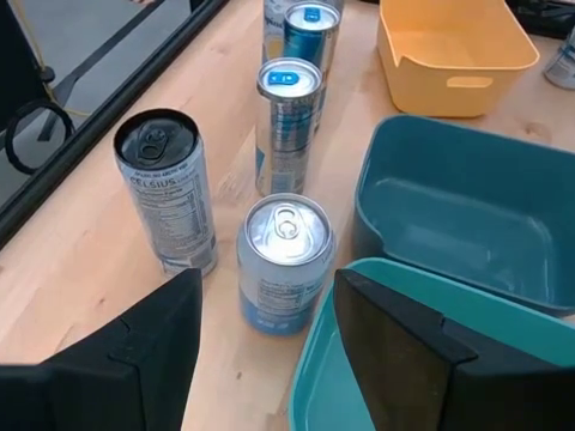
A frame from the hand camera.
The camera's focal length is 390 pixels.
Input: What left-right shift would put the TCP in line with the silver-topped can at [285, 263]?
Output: right: 1.8 cm
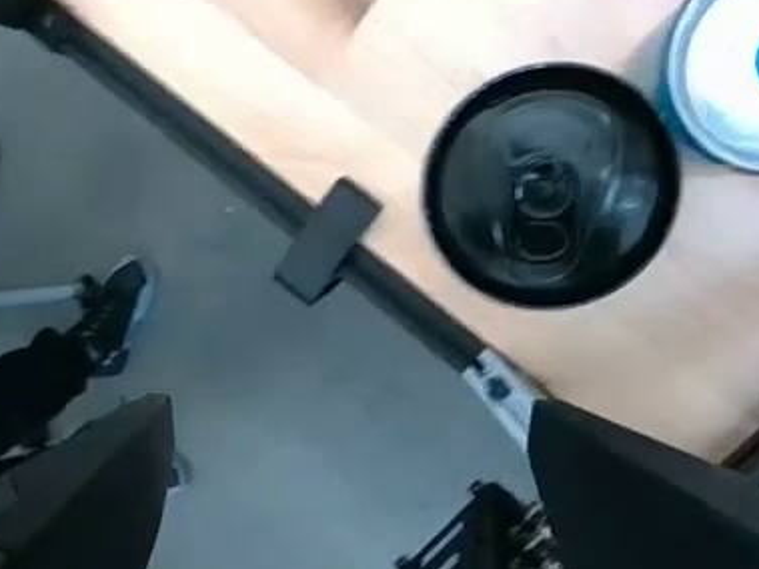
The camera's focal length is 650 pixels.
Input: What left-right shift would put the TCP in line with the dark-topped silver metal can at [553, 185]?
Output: right: 4.8 cm
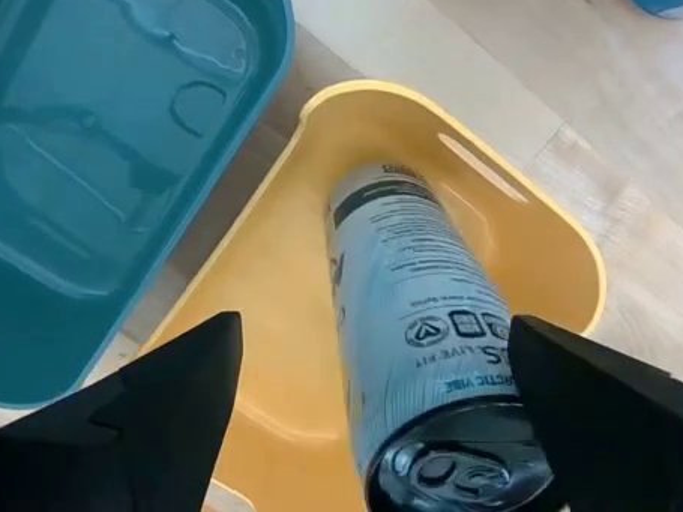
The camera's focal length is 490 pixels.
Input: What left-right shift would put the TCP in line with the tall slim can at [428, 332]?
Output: right: 1.3 cm
